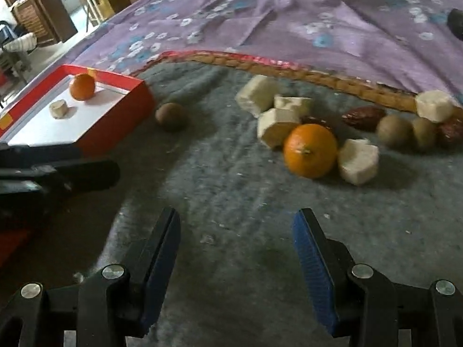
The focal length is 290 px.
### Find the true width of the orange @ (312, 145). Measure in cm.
roughly 3.4 cm

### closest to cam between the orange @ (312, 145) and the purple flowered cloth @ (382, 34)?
the orange

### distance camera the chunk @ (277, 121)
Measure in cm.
roughly 18.9 cm

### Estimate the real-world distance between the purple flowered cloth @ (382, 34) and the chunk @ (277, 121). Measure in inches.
roughly 6.4 in

